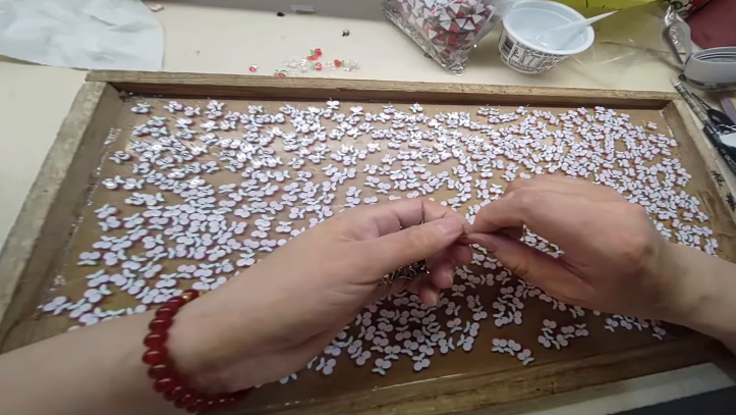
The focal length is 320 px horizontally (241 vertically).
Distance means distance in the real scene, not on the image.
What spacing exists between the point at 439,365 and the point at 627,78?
374mm

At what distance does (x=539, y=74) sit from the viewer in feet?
0.864

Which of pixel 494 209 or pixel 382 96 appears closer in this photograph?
pixel 494 209

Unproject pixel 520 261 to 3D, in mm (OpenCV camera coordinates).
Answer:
(72, 35, 150)

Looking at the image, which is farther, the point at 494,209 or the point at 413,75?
the point at 413,75

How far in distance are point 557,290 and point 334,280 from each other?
10.0 cm

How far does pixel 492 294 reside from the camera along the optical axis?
0.727 ft

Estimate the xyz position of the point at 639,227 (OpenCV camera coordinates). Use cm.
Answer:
(10.8, 1.3, 11.2)

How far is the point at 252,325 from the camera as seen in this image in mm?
137

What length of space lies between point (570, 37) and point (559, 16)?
2.7 cm

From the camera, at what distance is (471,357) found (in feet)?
0.712

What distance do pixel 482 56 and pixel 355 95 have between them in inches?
5.61

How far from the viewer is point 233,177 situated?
246 mm

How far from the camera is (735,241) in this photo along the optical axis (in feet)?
0.687

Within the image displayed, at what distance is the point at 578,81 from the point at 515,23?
100mm

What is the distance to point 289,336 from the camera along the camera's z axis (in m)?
0.143

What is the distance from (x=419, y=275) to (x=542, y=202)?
100 mm

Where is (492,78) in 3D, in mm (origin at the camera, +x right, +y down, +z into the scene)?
(115, -159, 263)

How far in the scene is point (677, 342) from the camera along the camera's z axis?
7.90 inches

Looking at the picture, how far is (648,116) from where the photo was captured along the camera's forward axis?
243 mm
